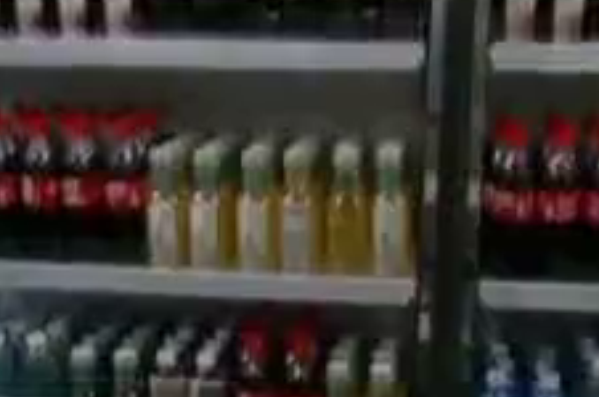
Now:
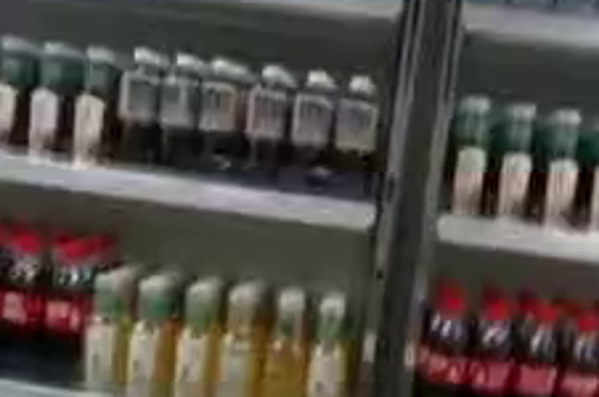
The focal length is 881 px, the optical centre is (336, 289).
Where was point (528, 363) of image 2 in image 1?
[597, 190]
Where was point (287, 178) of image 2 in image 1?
[330, 25]
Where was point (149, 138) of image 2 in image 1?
[181, 2]
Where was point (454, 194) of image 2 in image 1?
[506, 20]
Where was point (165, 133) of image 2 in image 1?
out of view
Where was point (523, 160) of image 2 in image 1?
out of view
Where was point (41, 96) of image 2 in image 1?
out of view
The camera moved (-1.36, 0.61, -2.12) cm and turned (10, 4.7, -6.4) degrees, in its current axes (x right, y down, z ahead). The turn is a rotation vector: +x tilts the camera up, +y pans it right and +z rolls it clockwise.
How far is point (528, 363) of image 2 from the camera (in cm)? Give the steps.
Same point in image 1: (597, 190)
Lens distortion: small
Without the rotation = (597, 190) rotated by (-10, -4.7, 6.4) degrees = (520, 370)
Disparity in x = 520 − 528 = -8 px, too small to triangulate
Depth ≈ 137.2 cm
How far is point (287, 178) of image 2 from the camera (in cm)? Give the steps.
Same point in image 1: (330, 25)
Lens distortion: small
Without the rotation = (330, 25) rotated by (-10, -4.7, 6.4) degrees = (279, 182)
Disparity in x = 279 − 287 = -8 px, too small to triangulate
Depth ≈ 143.3 cm
